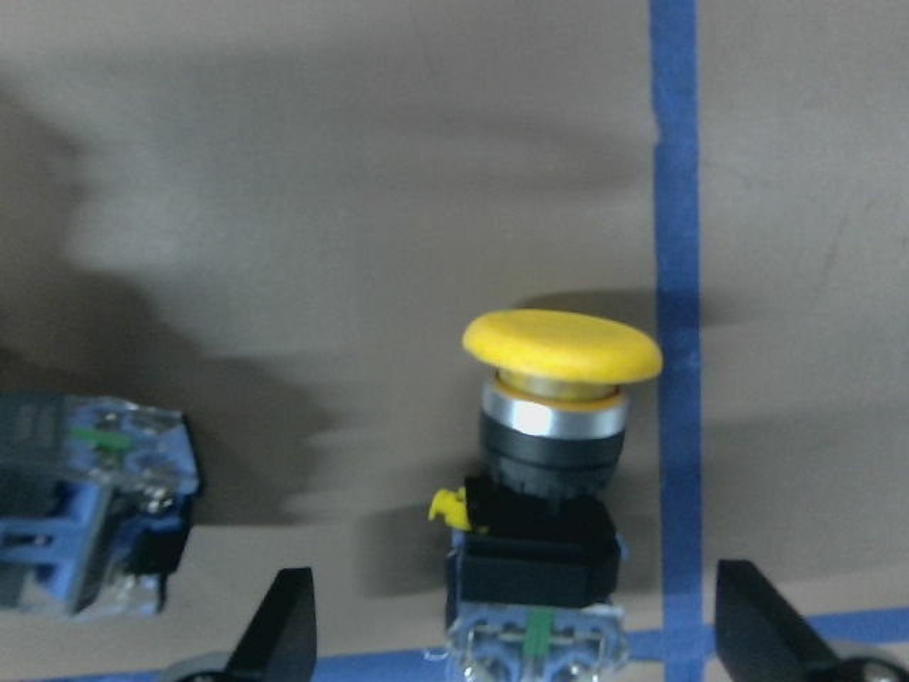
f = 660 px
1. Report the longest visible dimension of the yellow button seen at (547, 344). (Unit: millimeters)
45
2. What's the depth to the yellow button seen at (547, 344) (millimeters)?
142
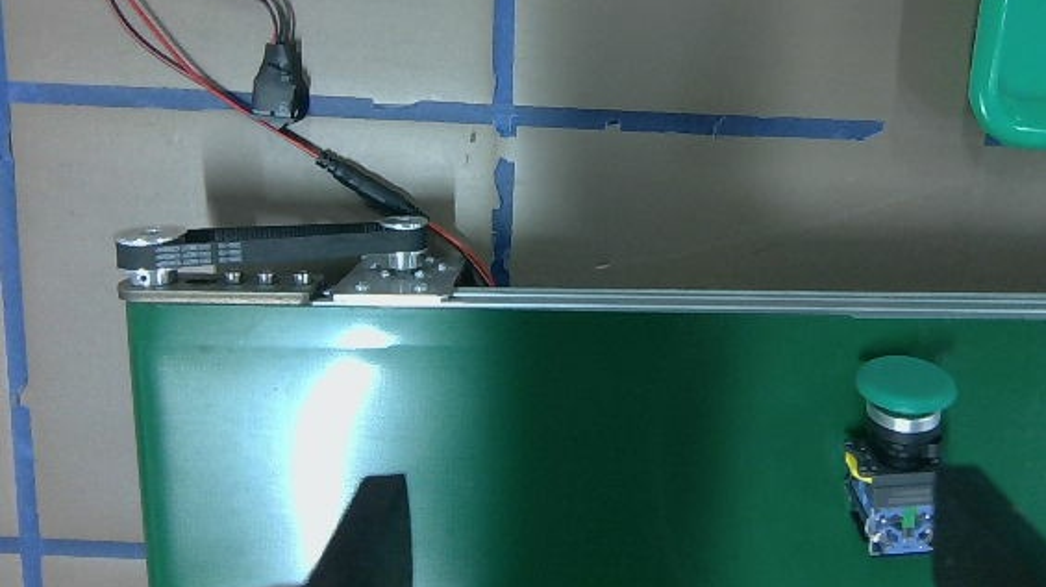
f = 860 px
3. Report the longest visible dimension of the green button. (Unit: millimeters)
39
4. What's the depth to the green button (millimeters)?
350
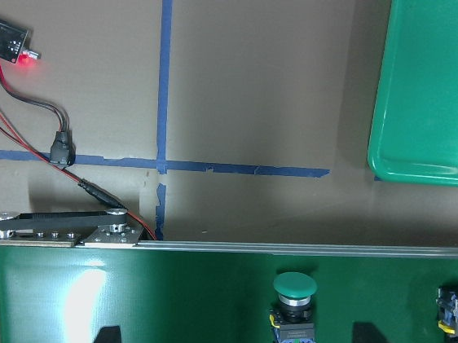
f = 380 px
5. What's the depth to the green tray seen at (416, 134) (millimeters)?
413
